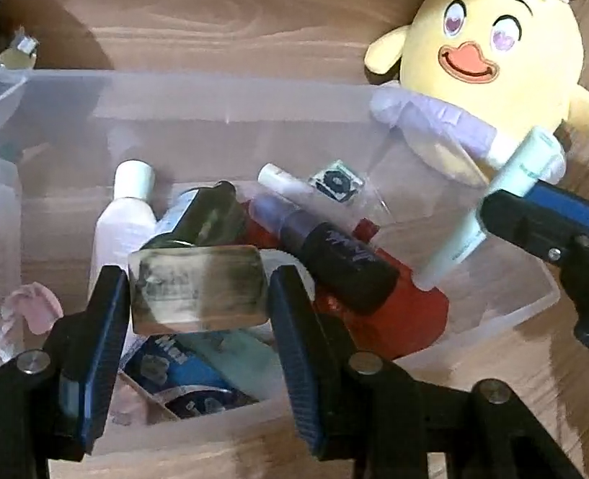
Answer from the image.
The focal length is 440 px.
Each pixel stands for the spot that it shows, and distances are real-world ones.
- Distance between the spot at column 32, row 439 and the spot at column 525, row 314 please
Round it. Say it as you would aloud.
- nineteen centimetres
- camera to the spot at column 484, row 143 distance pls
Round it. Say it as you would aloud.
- twenty-seven centimetres
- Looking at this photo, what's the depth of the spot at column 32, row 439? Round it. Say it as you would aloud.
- six centimetres
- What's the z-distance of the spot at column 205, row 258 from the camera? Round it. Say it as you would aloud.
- thirteen centimetres
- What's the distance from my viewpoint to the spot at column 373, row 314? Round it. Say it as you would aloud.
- twenty-one centimetres
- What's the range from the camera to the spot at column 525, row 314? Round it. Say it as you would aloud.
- eighteen centimetres
